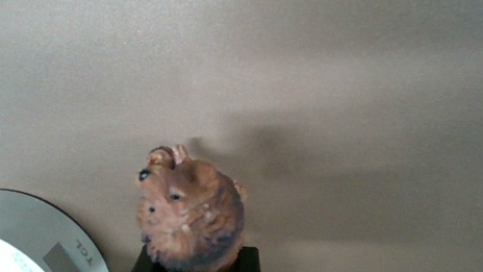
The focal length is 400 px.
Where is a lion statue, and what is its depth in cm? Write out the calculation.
Pixel: (192, 222)
Edges: (147, 253), (238, 253)
Size in pixels = 238 - 147 = 91 px
Real size ≈ 3.1 cm
Depth = focal length × real size / size in pixels = 400 × 3.1 / 91 = 13.6 cm
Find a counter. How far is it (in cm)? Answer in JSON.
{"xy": [326, 14], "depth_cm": 16.5}
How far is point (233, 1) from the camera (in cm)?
17.0
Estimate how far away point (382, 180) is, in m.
0.183
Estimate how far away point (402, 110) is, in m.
0.172
